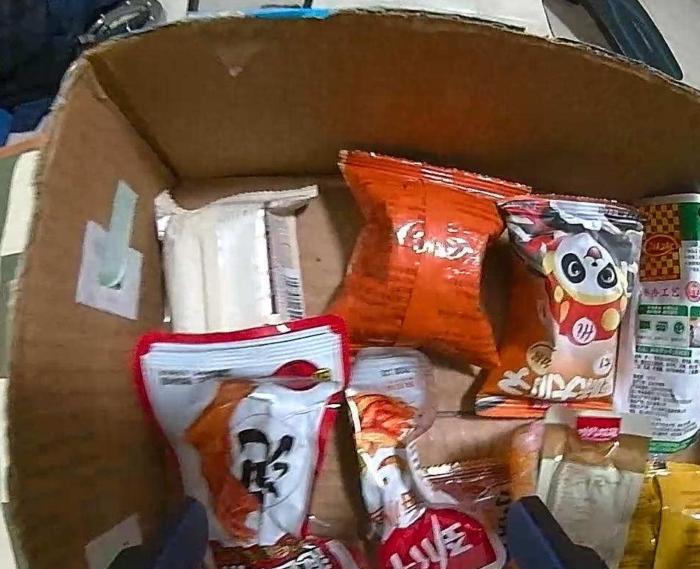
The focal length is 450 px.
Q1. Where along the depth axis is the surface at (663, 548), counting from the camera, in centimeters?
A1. Approximately 15.5 centimeters.

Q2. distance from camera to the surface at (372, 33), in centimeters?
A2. The camera is 13.0 centimeters from the surface at (372, 33).

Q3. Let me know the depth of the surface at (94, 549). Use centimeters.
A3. About 12.0 centimeters from the camera.

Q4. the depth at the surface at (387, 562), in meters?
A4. The surface at (387, 562) sits about 0.169 meters away.

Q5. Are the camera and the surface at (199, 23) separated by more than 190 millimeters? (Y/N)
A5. N

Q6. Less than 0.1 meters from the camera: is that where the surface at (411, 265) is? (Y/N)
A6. N

